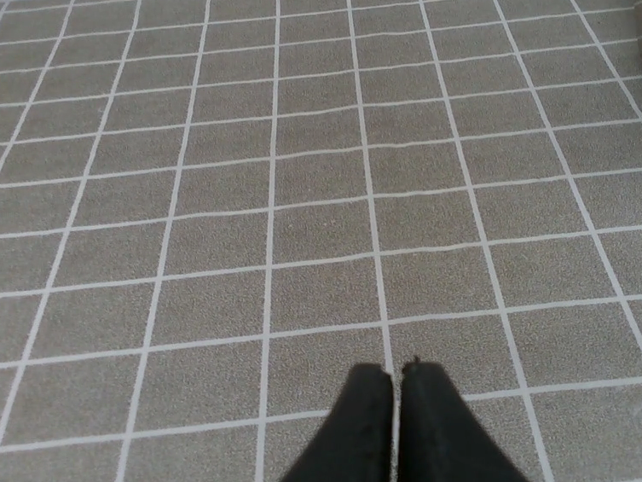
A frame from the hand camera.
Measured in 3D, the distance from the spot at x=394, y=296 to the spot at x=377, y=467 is 23.1 centimeters.
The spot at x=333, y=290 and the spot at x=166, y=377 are 7.4 centimeters apart.
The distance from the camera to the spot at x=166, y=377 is 29.9 centimeters.
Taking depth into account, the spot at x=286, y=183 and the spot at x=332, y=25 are 15.7 centimeters apart.
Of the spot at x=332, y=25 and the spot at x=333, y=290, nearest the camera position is the spot at x=333, y=290.
